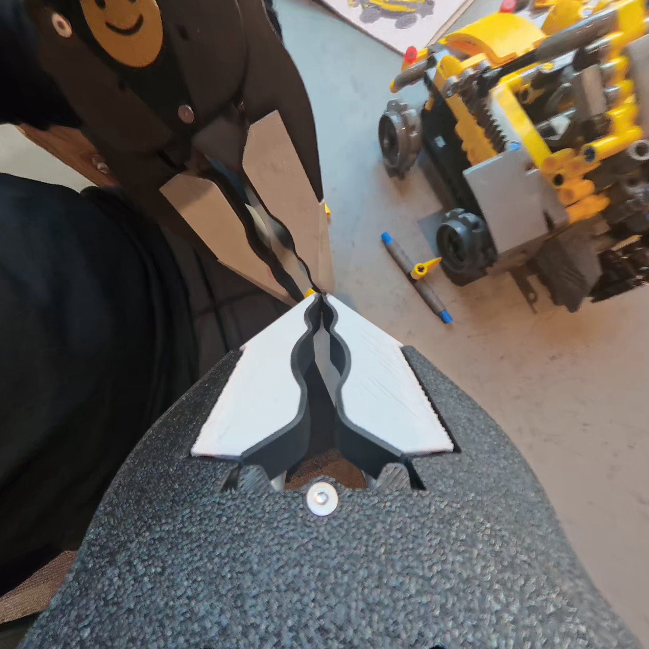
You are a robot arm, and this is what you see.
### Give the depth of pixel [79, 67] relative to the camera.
10.0 centimeters

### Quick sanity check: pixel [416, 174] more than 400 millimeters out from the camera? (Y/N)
N

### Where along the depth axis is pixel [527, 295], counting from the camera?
17.1 centimeters

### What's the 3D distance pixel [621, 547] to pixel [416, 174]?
25.0 centimeters

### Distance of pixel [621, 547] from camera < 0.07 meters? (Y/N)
N

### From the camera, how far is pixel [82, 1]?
9.1 centimeters

